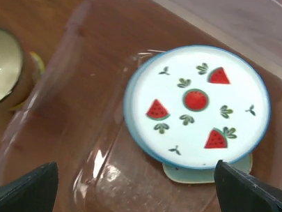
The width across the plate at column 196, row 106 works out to 0.22 meters.
